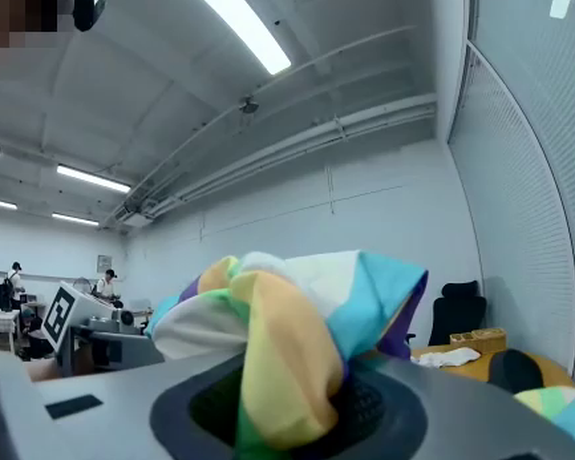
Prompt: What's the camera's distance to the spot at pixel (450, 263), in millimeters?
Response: 1504

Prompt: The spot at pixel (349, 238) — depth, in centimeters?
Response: 210.2

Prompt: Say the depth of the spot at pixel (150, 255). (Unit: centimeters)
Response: 433.0

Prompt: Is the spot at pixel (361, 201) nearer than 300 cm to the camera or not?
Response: Yes.

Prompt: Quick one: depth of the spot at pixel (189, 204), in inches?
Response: 151.1

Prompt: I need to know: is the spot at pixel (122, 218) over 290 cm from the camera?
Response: Yes.

